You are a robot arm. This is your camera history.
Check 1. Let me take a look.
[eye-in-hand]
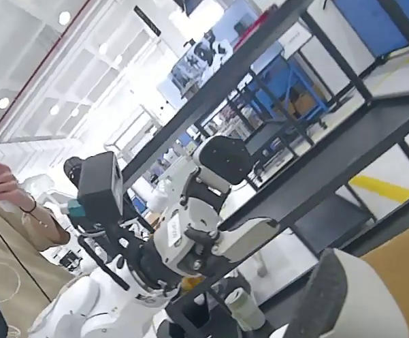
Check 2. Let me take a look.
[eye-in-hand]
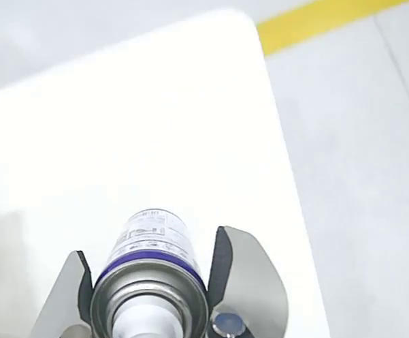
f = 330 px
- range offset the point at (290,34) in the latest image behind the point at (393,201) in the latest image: 124 mm
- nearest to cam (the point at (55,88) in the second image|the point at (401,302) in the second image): The point at (55,88) in the second image
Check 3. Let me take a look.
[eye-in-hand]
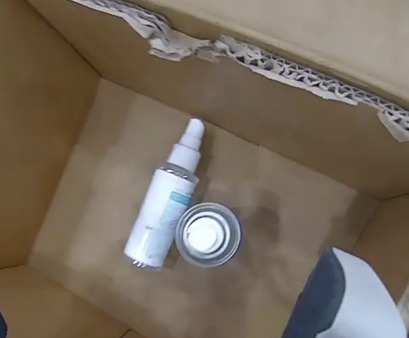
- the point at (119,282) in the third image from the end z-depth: 336 mm
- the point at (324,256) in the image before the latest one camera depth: 787 mm
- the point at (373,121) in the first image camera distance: 944 mm
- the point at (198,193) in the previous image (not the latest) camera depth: 310 mm
